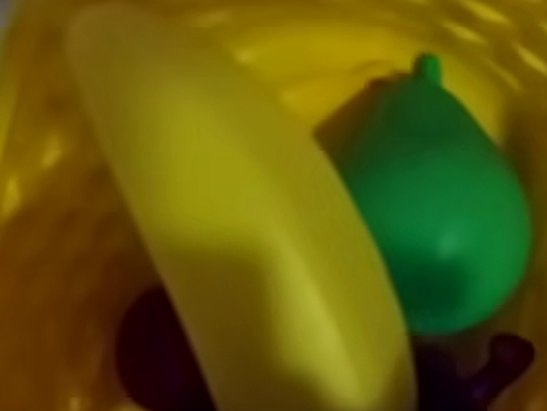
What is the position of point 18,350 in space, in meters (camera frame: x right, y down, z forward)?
(-0.069, 0.040, 0.191)

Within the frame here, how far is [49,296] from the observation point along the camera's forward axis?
0.196 m

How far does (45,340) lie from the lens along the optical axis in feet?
0.667

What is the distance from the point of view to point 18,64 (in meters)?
0.158

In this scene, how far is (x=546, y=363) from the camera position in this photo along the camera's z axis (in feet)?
0.633

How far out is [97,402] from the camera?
0.229 metres

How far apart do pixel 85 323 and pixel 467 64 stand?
0.138 metres

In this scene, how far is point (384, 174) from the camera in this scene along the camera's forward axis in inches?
7.92

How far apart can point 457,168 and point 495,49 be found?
37mm

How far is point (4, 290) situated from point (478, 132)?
138 mm

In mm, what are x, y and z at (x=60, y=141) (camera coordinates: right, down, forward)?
(-53, -15, 179)

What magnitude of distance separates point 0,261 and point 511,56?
0.482ft

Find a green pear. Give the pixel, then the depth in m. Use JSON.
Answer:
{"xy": [436, 205], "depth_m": 0.196}

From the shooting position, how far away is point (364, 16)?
0.701 feet

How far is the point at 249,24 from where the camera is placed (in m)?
0.212

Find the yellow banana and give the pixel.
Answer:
[234, 226]
